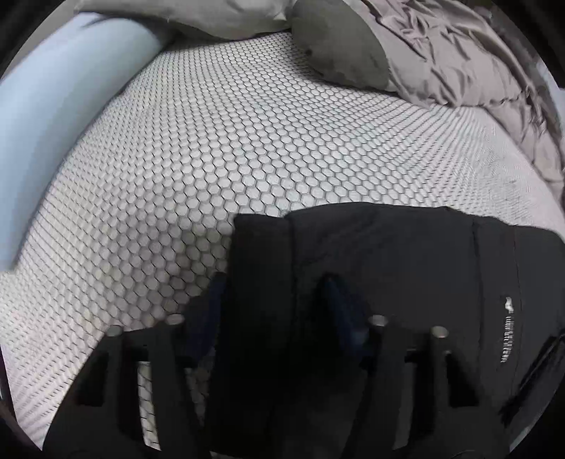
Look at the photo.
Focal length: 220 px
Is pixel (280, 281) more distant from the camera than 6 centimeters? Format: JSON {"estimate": true}
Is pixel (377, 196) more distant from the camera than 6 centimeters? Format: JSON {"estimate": true}
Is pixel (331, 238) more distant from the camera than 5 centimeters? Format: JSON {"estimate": true}
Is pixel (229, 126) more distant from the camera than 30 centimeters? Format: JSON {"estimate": false}
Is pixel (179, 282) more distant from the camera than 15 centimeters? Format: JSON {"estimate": false}
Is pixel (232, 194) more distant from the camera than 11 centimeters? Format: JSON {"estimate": true}
